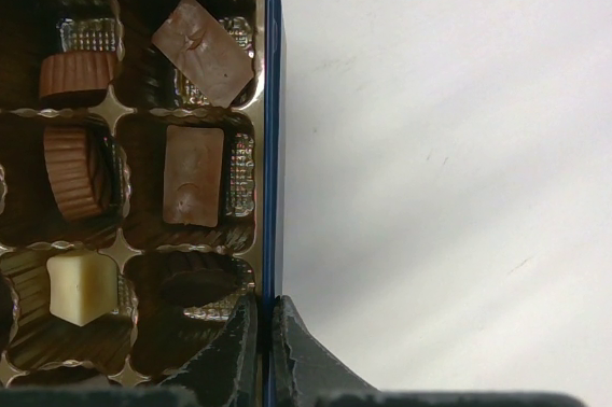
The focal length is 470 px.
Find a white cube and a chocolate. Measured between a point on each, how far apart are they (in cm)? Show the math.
White cube: at (81, 269), depth ≈ 17.3 cm
Chocolate: at (192, 40), depth ≈ 16.2 cm
Gap across the image ≈ 9.2 cm
Depth gap = 17.3 − 16.2 = 1.1 cm
Distance = √(gap across the image² + depth gap²) = √(9.2² + 1.1²) = 9.3 cm
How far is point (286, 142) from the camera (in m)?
0.240
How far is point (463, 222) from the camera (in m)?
0.276
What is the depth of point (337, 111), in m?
0.244
